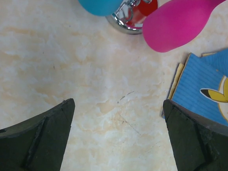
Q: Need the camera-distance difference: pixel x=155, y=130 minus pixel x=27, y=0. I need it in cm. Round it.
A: Around 9 cm deeper.
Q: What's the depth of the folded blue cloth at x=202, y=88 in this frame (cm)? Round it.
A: It's roughly 42 cm from the lens.
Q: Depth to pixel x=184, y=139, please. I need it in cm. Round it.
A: Approximately 10 cm.
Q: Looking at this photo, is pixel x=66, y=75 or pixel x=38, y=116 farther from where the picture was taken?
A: Farther: pixel x=66, y=75
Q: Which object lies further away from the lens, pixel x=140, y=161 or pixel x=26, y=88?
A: My answer is pixel x=140, y=161.
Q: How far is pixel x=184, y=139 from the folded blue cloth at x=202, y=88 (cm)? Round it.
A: Estimated: 38 cm.
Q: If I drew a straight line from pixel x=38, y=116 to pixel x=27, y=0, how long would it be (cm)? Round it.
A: Approximately 29 cm.
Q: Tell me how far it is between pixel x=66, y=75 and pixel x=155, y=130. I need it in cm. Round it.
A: Best guess: 25 cm.
